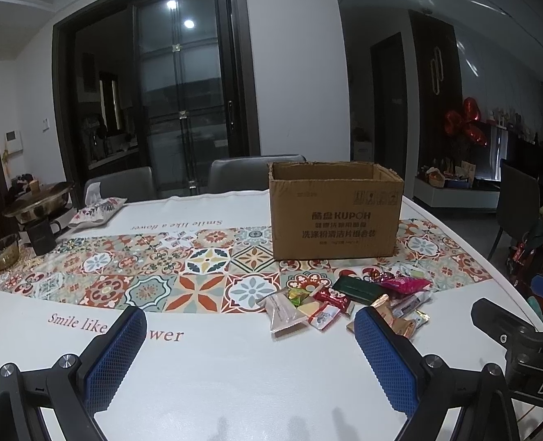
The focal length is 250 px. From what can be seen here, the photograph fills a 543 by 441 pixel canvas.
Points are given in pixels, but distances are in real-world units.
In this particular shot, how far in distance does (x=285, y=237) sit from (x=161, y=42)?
1.717m

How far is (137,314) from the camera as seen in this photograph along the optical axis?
0.091 metres

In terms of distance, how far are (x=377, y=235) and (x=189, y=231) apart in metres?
0.424

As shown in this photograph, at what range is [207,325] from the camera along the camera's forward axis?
31.4cm

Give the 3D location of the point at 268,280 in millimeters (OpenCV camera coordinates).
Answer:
(-4, 98, 406)

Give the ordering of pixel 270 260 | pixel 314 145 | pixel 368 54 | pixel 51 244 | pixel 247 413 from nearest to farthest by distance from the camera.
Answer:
pixel 247 413 → pixel 270 260 → pixel 51 244 → pixel 314 145 → pixel 368 54

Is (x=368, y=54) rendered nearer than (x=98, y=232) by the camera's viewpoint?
No

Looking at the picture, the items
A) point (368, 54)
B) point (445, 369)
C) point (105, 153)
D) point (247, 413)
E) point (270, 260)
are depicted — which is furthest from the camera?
point (368, 54)

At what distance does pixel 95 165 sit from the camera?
1.891 m

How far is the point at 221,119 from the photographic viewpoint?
5.147 ft

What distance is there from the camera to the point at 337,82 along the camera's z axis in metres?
1.395

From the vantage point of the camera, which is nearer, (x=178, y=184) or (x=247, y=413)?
(x=247, y=413)

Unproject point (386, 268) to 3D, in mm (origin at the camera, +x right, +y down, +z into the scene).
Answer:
(209, 83, 416)

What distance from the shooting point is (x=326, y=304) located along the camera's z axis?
1.089ft

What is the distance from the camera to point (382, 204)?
0.398m

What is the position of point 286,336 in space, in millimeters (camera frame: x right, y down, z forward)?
(21, 146, 295)

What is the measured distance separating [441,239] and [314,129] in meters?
1.196

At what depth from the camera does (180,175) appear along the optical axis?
1.716 m

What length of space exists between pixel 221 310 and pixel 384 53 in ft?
12.147

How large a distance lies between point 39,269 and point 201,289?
489 mm

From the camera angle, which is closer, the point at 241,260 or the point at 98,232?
the point at 241,260

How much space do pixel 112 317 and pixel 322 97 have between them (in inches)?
61.47

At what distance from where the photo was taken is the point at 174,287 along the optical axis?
390 millimetres
